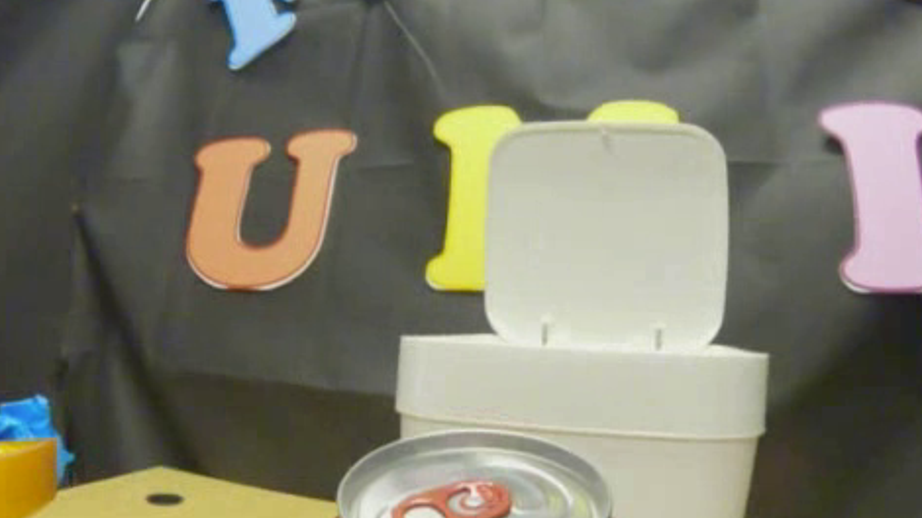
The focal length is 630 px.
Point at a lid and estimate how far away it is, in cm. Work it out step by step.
Location: (603, 187)
Edges: (487, 233), (726, 238)
Size in pixels = sqrt((726 - 487)**2 + (238 - 233)**2) = 239 px
Physical size ~ 18.9 cm
Distance from the camera = focal length * physical size / size in pixels = 630 * 18.9 / 239 = 49.8 cm
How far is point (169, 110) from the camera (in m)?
1.02
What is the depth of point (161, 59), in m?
1.04
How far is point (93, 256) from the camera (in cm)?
100.4
